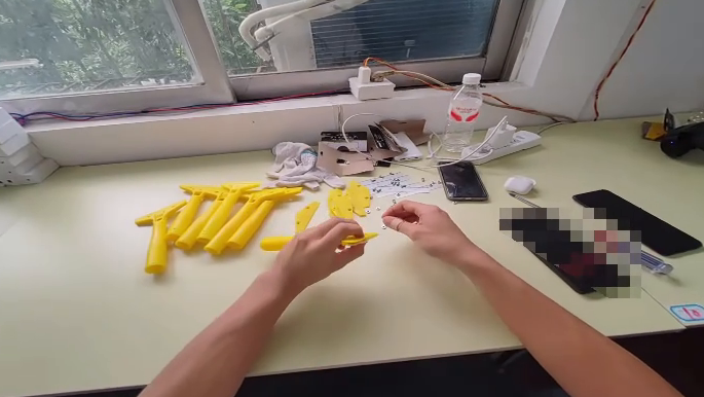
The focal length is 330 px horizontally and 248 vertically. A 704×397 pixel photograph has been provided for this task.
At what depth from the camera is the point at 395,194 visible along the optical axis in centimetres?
64.2

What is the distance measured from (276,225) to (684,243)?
0.627 metres

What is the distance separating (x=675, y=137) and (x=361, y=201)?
659 mm

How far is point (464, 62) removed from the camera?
792 millimetres

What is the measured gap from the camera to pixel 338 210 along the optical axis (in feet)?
1.962

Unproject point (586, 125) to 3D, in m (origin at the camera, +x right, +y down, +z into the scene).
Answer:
(0.586, -0.245, 0.836)

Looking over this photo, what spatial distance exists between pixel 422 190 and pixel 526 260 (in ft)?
0.740

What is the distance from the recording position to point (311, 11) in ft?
2.314

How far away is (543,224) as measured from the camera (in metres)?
0.540

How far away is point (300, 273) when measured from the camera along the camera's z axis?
41.2 centimetres

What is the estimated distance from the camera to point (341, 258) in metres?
0.431

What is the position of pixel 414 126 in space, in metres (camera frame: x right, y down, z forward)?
(0.159, -0.245, 0.828)

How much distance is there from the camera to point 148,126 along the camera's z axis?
0.729m

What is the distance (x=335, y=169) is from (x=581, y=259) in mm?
450

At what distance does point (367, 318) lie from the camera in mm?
437

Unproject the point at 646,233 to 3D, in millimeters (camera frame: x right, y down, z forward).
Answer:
(459, 68, 561)
